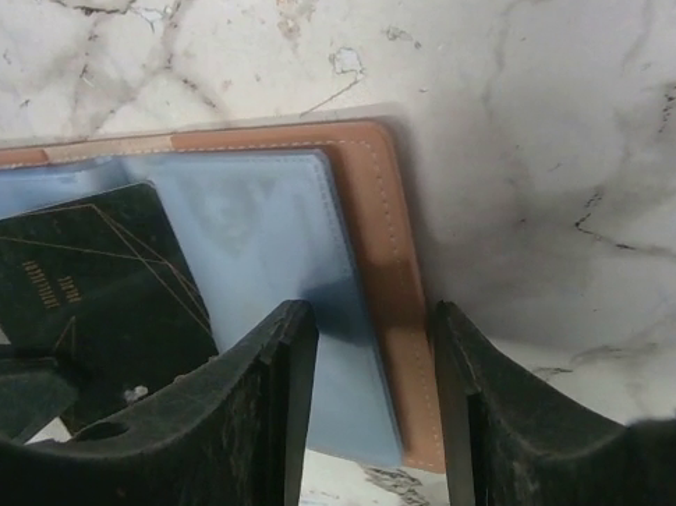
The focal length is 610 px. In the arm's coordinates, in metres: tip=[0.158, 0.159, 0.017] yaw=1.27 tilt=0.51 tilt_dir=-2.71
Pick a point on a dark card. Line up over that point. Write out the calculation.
Dark card: pixel (84, 279)
Where the gripper would land: (374, 311)
Gap right in the image ≈ -0.078 m
Gap up in the image ≈ 0.002 m
Image right, in the arm's axes = (cos(yaw), sin(yaw)) = (cos(1.27), sin(1.27)) = (0.296, 0.955)
Image up, in the arm's axes = (-sin(yaw), cos(yaw)) = (-0.955, 0.296)
Move = gap right × image right + gap up × image up = -0.078 × (0.296, 0.955) + 0.002 × (-0.955, 0.296) = (-0.025, -0.074) m
Target = tip + move = (0.158, 0.159) + (-0.025, -0.074) = (0.133, 0.085) m
Distance to move = √((-0.025)² + (-0.074)²) = 0.078 m
Lined up already (within 0.02 m)? 0.078 ≥ 0.02, so no
